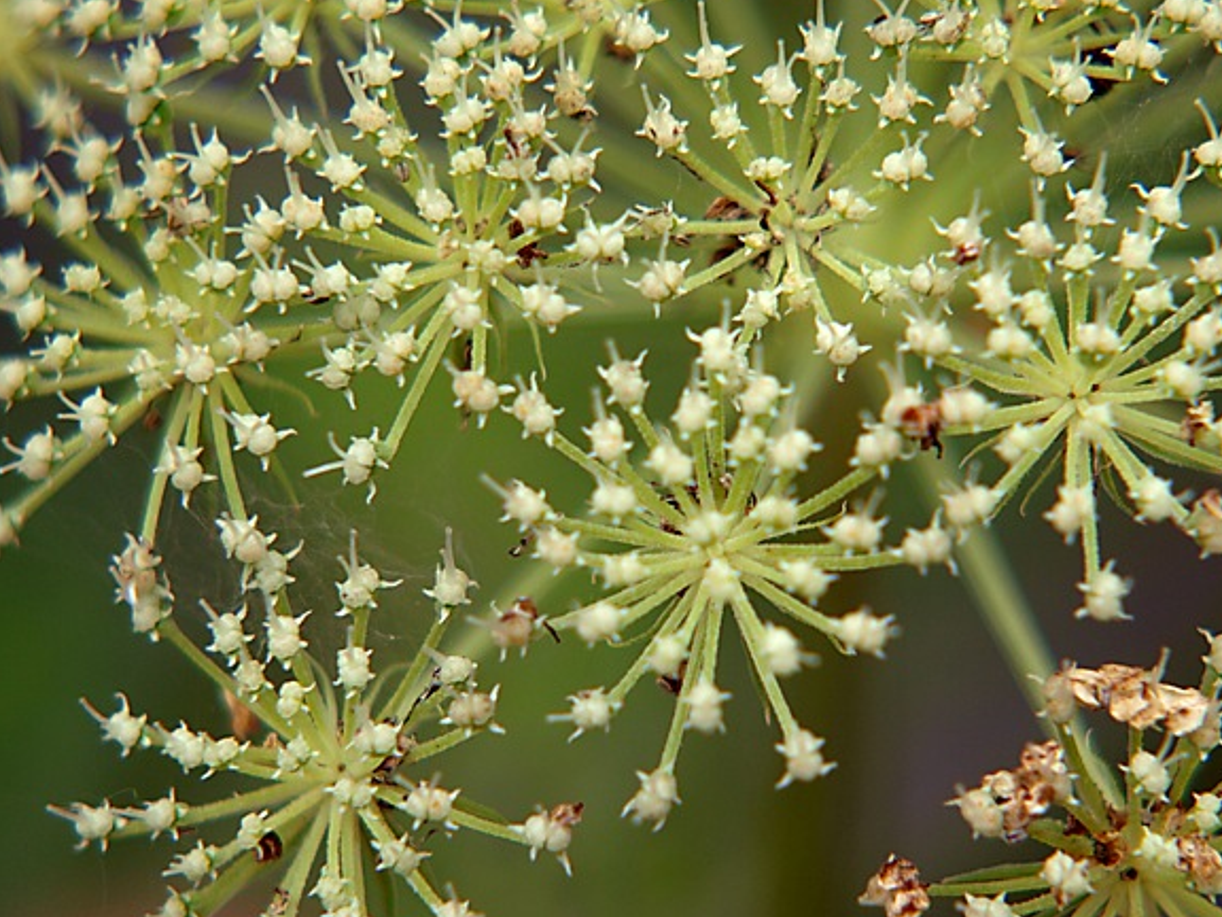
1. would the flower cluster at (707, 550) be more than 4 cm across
no
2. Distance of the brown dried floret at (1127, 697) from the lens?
approx. 9.6 cm
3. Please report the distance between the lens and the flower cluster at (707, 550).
approx. 9.6 cm
